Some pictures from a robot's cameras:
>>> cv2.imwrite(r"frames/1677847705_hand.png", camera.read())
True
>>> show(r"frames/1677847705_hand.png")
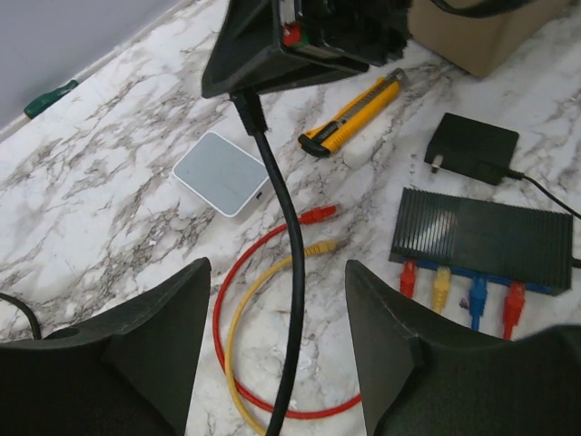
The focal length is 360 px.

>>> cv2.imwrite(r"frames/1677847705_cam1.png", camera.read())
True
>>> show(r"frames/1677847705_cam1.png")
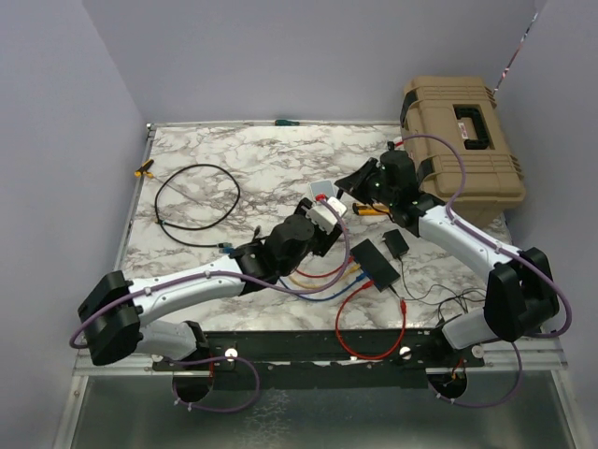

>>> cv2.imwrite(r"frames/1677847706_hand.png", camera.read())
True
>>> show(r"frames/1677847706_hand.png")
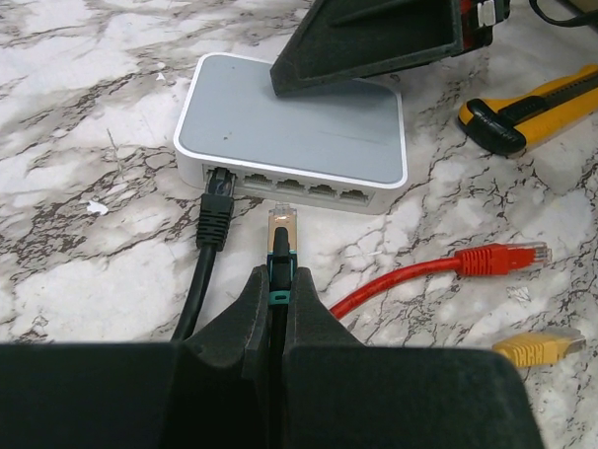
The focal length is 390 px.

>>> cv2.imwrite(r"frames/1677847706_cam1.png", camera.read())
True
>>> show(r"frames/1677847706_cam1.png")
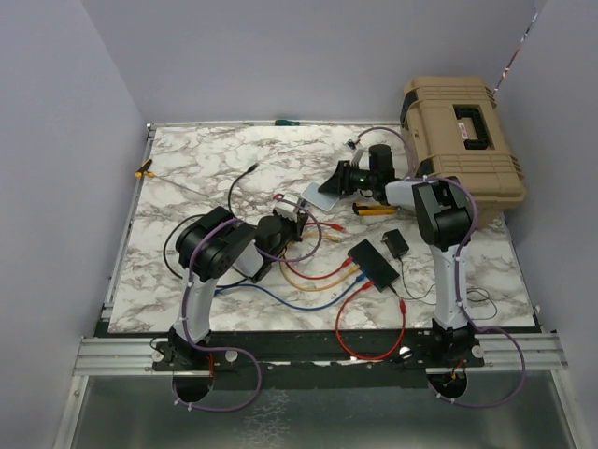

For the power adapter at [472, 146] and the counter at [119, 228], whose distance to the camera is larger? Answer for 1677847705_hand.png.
counter

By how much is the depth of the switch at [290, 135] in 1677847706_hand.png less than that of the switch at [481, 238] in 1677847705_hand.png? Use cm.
12.6

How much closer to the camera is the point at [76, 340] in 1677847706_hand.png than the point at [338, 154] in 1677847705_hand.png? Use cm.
25.1

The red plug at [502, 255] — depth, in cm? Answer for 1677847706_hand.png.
17.0

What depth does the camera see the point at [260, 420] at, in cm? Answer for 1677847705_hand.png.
30.6

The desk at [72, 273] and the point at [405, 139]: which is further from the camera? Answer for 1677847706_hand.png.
point at [405, 139]

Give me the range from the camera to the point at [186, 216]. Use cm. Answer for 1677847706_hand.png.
17.0

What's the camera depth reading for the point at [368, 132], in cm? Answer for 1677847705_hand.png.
39.3

